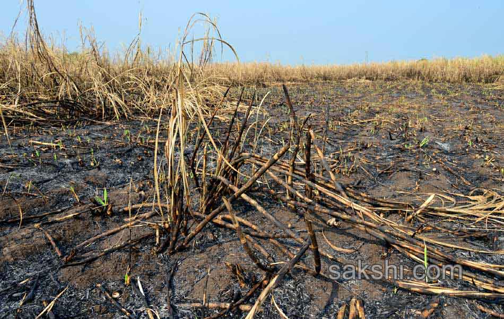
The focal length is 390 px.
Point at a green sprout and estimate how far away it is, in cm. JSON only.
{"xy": [425, 260], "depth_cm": 205.1}
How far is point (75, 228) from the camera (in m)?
2.701
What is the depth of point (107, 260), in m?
2.366
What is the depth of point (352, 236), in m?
2.644
